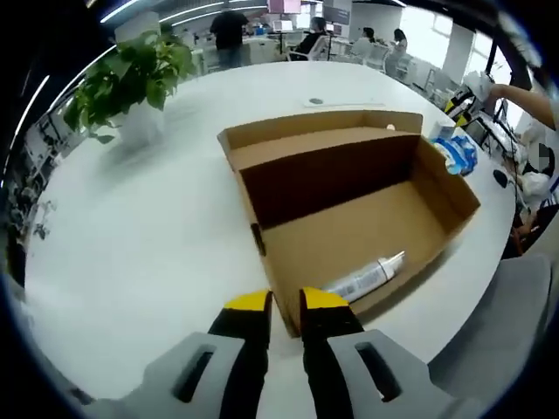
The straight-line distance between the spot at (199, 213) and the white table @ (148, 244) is 99 millimeters.
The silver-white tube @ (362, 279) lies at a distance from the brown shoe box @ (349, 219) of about 93 millimeters.
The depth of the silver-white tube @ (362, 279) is 170 millimeters.
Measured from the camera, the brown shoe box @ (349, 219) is 241 millimeters away.
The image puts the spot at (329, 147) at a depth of 193 millimeters.
